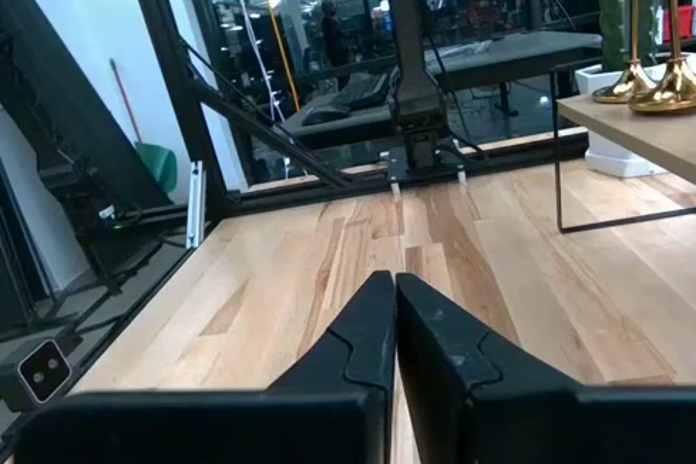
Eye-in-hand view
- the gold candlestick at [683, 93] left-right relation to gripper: right
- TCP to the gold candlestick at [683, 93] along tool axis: 10.4 inches
